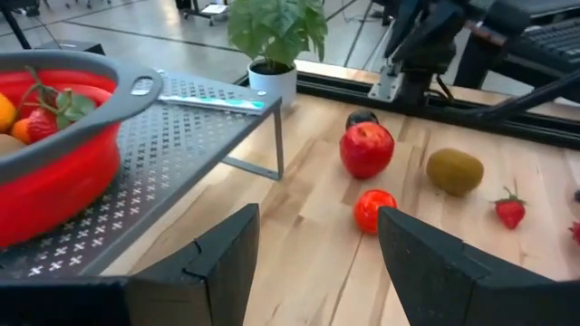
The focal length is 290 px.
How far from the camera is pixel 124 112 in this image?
18.0 centimetres

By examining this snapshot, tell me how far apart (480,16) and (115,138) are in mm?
368

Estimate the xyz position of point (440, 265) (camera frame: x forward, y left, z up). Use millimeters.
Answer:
(69, -35, -24)

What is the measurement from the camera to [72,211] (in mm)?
208

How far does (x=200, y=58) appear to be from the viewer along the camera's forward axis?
3074 mm

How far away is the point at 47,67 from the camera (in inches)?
10.43

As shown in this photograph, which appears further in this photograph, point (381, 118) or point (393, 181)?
point (381, 118)

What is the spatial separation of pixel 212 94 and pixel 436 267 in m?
0.346

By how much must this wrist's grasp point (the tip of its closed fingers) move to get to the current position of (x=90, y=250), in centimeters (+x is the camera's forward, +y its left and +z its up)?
(8.8, 14.8, -3.9)

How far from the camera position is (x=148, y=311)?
0.129 feet

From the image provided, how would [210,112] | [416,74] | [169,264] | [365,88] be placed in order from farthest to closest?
[365,88] > [416,74] > [210,112] > [169,264]

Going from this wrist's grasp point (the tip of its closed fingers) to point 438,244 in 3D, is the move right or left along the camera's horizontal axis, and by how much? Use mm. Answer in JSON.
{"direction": "right", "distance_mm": 27}

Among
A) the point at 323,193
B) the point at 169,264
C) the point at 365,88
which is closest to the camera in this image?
the point at 169,264

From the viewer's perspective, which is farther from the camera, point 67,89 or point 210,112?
point 210,112

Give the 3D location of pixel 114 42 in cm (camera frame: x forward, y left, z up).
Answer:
(346.9, 212.4, 147.6)

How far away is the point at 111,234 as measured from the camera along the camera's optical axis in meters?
0.207

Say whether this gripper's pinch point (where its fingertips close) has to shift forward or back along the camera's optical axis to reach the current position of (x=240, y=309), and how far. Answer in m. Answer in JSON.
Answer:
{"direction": "back", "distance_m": 0.026}

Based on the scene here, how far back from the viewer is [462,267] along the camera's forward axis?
6.2 cm

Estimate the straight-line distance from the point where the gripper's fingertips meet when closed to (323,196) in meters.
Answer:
0.314

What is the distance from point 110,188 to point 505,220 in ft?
1.465

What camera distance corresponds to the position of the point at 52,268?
0.188 metres

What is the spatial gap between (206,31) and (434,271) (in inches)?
166.29

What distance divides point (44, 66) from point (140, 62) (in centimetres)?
323.9

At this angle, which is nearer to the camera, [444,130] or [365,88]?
[444,130]

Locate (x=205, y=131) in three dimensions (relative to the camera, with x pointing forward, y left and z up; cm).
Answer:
(30.6, 9.1, 3.5)

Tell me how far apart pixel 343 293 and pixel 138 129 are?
28.0 cm

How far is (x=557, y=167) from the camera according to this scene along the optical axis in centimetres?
46.1
